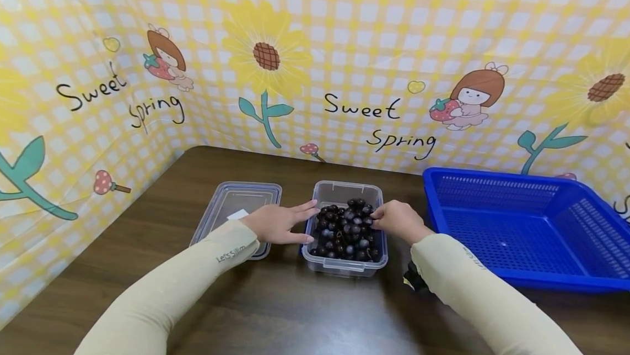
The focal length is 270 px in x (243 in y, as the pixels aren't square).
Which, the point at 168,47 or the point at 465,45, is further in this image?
the point at 168,47

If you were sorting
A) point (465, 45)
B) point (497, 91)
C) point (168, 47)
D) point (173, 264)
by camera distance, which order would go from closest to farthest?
point (173, 264) → point (465, 45) → point (497, 91) → point (168, 47)

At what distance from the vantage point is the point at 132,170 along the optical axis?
60.9 centimetres

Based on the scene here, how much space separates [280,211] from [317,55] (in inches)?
12.43

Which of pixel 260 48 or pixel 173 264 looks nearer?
pixel 173 264

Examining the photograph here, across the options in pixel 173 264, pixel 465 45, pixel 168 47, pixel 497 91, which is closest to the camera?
pixel 173 264

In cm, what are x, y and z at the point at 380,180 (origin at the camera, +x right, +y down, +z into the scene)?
(17.1, 0.8, 69.9)

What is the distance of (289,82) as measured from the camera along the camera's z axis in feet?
1.796

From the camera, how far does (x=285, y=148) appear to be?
2.347ft

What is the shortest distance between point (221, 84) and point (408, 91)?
15.52 inches

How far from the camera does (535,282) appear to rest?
382 millimetres

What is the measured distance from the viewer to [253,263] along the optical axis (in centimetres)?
49.7

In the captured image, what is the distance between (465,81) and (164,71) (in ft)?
2.093

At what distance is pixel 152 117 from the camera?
26.31 inches

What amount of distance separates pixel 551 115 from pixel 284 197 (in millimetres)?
582

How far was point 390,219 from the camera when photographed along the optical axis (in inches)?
16.66

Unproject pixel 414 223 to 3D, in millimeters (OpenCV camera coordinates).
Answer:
(147, 76, 394)

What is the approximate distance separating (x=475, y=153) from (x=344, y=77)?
0.370 metres

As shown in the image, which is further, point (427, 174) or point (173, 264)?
point (427, 174)

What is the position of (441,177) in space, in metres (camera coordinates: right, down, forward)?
(0.278, 0.000, 0.578)

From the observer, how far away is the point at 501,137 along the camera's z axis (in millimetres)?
577

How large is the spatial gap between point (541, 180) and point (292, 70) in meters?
0.604

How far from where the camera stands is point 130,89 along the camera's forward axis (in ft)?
1.943
